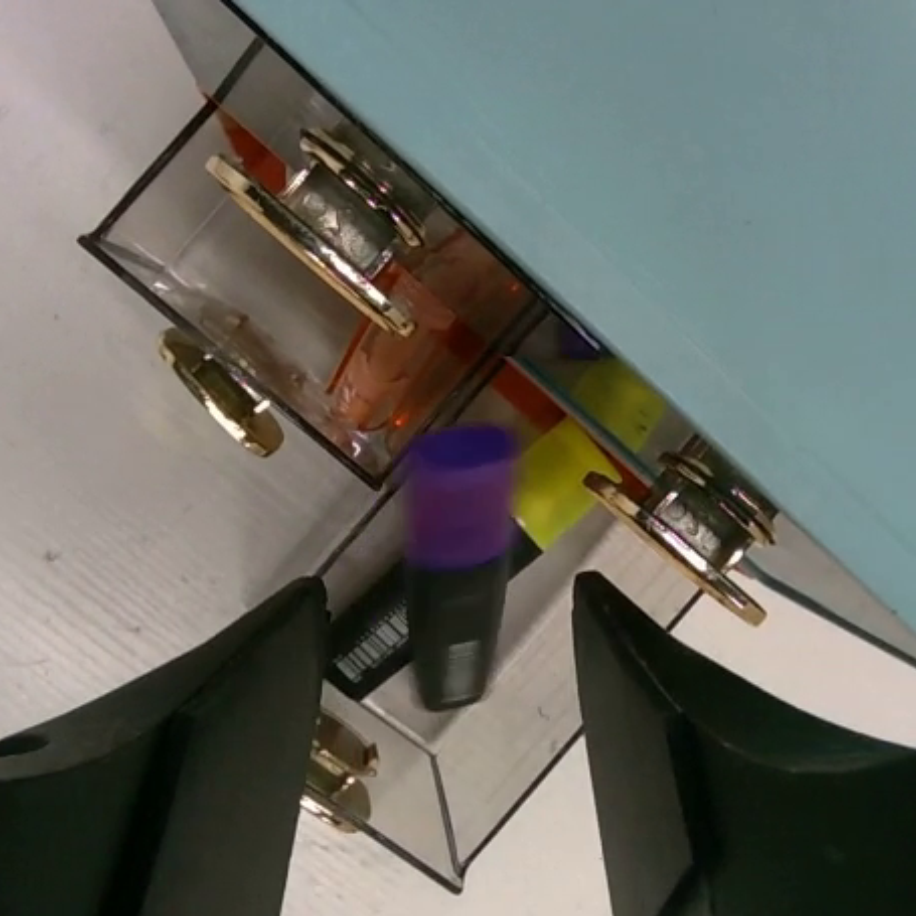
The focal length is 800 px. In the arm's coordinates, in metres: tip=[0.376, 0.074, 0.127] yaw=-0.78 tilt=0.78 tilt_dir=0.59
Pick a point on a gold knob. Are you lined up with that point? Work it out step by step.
Gold knob: pixel (246, 417)
Spot straight below the gripper: (398, 514)
Offset right in the picture ≈ -0.040 m
Offset up in the picture ≈ 0.032 m
Picture right, in the arm's axes = (cos(yaw), sin(yaw)) = (cos(-0.78), sin(-0.78)) = (0.711, -0.703)
Picture up, in the arm's axes = (-sin(yaw), cos(yaw)) = (0.703, 0.711)
Move = offset right × picture right + offset up × picture up = -0.040 × (0.711, -0.703) + 0.032 × (0.703, 0.711) = (-0.006, 0.051) m
Target = tip + move = (0.376, 0.074) + (-0.006, 0.051) = (0.370, 0.125) m
Distance to move = √((-0.006)² + 0.051²) = 0.051 m
Lined up (within 0.02 m)? 0.051 ≥ 0.02, so no
